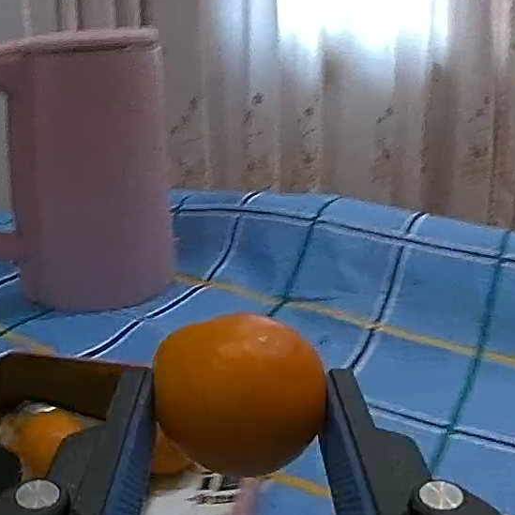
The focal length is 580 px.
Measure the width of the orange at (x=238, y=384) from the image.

3.3 cm

